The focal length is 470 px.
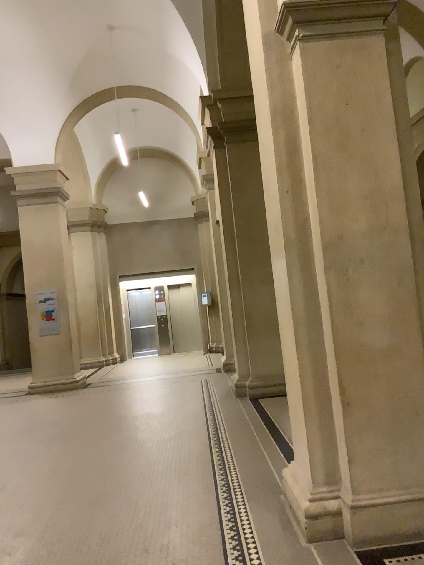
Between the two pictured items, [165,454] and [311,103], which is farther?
[165,454]

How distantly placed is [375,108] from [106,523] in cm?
330

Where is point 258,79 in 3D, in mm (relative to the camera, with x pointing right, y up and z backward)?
(332, 1379, -3289)

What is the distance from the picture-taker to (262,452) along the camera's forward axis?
14.7 feet

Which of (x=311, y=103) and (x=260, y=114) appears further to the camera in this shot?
(x=260, y=114)

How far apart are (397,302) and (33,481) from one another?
352cm

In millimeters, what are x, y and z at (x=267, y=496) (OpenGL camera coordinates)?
(417, -1634, -3484)

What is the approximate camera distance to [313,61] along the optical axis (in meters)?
2.88

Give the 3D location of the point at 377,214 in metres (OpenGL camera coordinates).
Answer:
(1.01, 0.38, -2.84)

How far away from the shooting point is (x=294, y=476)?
10.5ft

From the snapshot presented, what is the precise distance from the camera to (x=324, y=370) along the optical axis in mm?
2906

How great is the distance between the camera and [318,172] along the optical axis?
2.84 m

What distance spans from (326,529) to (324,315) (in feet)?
4.16

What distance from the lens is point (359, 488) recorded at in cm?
275

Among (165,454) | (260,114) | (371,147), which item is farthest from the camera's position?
(165,454)

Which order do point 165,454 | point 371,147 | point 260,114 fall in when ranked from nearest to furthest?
point 371,147 < point 260,114 < point 165,454

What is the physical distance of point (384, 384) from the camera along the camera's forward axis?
2775 millimetres

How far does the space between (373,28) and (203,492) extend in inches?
137

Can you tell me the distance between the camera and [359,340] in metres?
2.79

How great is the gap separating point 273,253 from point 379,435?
4.20ft

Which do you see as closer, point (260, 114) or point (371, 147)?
point (371, 147)

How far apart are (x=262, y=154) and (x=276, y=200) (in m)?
0.36

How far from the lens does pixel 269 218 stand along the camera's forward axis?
3117 millimetres
